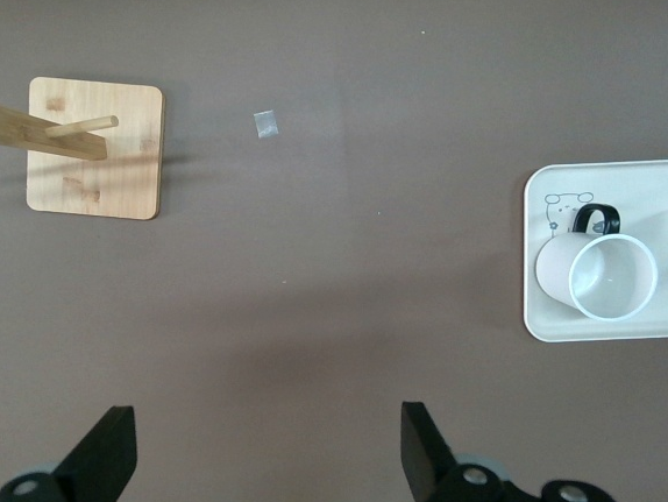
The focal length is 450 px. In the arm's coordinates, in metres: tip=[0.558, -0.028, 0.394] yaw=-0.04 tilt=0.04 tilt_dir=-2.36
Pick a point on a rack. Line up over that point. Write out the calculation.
Rack: at (63, 140)
Going straight down, the gripper lands at: (299, 256)
Error right in the picture ≈ -0.231 m
Error up in the picture ≈ 0.138 m
Picture right, in the arm's axes = (cos(yaw), sin(yaw)) = (cos(-0.04), sin(-0.04)) = (0.999, -0.040)
Picture up, in the arm's axes = (-sin(yaw), cos(yaw)) = (0.040, 0.999)
Move = error right × picture right + error up × picture up = -0.231 × (0.999, -0.040) + 0.138 × (0.040, 0.999) = (-0.225, 0.147) m
Target = tip + move = (0.558, -0.028) + (-0.225, 0.147) = (0.333, 0.119) m
Distance to move = √((-0.225)² + 0.147²) = 0.269 m
Lined up before moving (within 0.02 m)? 0.269 ≥ 0.02, so no
